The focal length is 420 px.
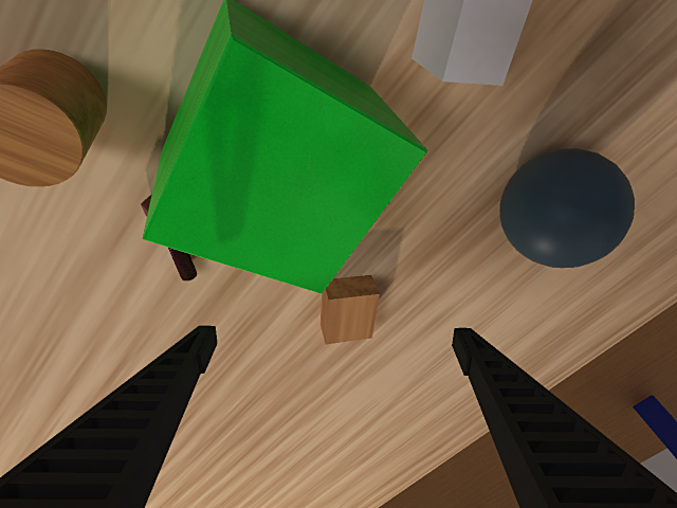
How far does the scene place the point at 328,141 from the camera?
118 millimetres

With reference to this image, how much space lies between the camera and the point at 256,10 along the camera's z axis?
149 millimetres

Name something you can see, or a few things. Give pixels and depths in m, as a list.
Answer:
- cylinder (47, 116): 0.122 m
- block (349, 309): 0.234 m
- cube (276, 157): 0.117 m
- ball (567, 207): 0.179 m

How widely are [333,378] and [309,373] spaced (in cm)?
2.1

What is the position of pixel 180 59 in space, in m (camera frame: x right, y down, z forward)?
(-0.058, -0.071, 0.154)

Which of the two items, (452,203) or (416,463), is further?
(416,463)

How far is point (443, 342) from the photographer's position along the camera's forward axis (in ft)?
0.99

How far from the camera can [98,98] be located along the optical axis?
0.15 metres

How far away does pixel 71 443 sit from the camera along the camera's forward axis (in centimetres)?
9.3

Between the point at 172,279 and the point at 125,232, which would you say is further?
the point at 172,279

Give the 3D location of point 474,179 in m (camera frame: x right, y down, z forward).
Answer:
(0.070, -0.039, 0.218)

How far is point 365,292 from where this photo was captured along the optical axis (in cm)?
23.1

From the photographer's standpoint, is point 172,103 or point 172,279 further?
point 172,279

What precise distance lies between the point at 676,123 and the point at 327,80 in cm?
21.2

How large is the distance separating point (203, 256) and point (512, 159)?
16.3 centimetres

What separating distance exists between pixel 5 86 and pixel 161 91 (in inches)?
2.07

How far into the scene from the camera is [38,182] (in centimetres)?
13.3

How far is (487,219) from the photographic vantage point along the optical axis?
237mm
